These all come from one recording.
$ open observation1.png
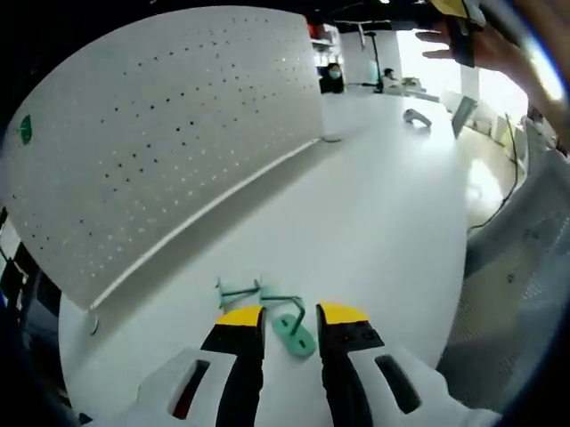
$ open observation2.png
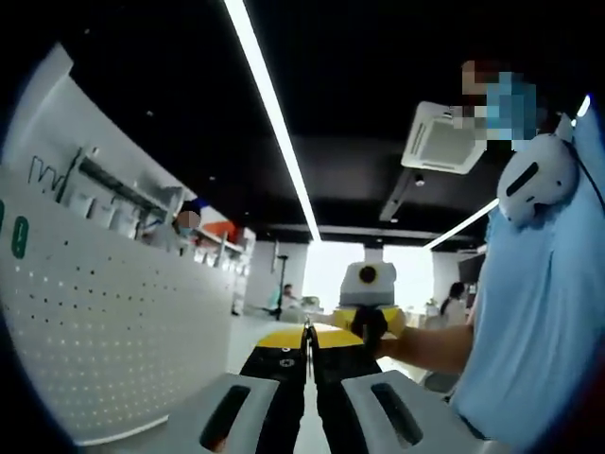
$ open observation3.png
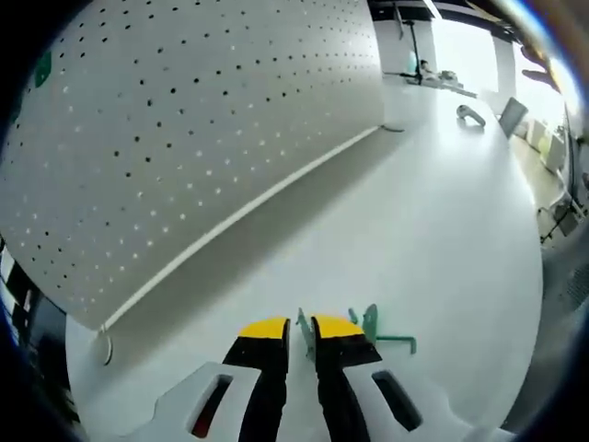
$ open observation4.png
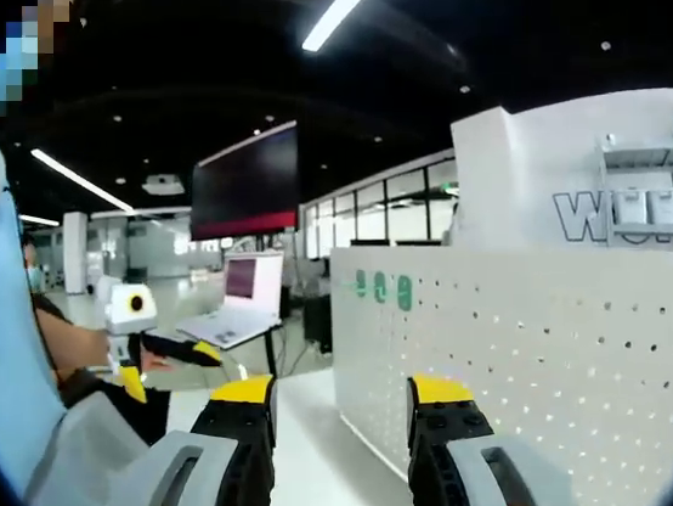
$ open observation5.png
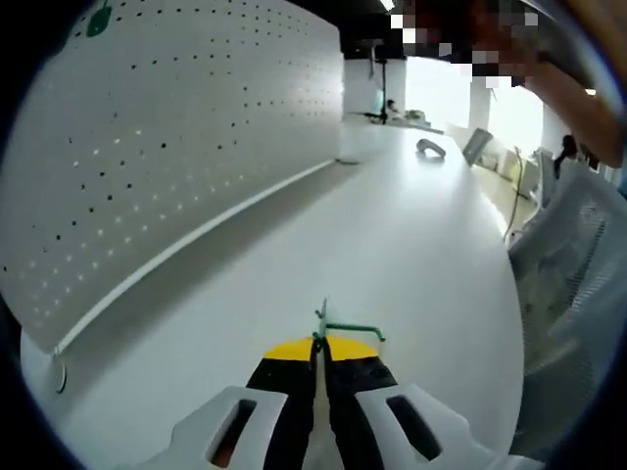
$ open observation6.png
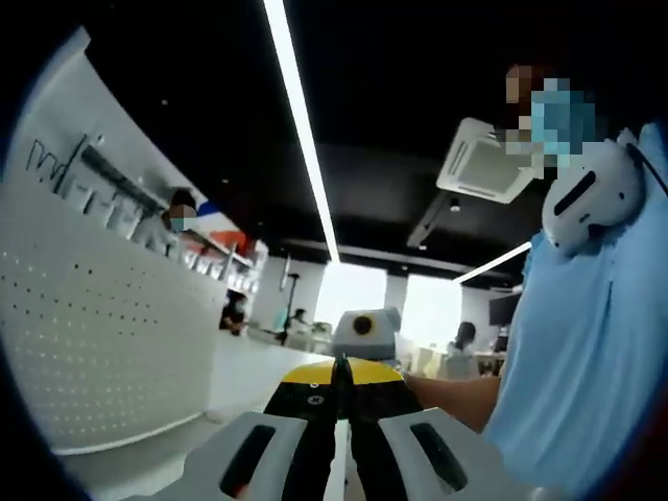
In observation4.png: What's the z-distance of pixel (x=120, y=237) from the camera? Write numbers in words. four hundred eight centimetres
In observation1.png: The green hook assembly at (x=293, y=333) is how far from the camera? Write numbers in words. fourteen centimetres
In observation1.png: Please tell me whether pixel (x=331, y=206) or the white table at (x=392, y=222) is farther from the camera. pixel (x=331, y=206)
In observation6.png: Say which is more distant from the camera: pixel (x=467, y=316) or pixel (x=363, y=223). pixel (x=467, y=316)
